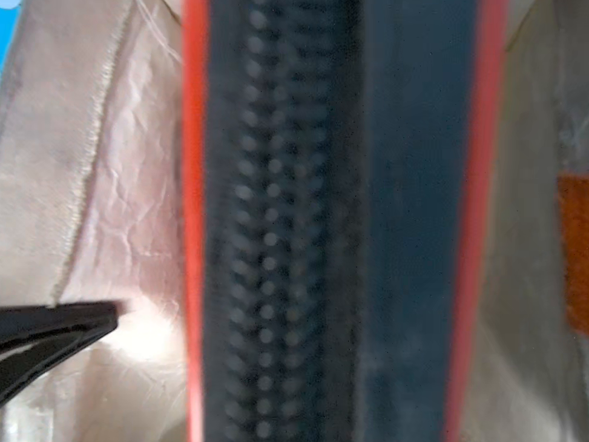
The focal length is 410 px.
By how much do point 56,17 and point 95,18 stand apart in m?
0.012

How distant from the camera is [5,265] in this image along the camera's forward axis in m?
0.125

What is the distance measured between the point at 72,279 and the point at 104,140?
1.87 inches

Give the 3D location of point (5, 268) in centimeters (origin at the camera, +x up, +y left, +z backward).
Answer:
(-1.4, 9.1, -12.5)

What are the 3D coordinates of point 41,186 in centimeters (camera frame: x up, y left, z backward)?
(1.0, 8.1, -12.9)

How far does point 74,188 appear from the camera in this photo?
5.37 inches

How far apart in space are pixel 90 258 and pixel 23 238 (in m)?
0.024

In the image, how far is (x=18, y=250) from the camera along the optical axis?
127 millimetres

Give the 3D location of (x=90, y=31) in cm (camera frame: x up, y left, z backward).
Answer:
(5.5, 6.4, -12.9)

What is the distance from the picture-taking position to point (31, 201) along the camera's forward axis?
0.127m

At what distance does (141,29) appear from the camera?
143mm

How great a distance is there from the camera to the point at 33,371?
13.9cm

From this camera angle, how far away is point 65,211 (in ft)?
0.446

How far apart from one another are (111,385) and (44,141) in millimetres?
114

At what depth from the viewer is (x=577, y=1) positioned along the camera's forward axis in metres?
0.094

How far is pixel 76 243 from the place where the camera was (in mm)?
141
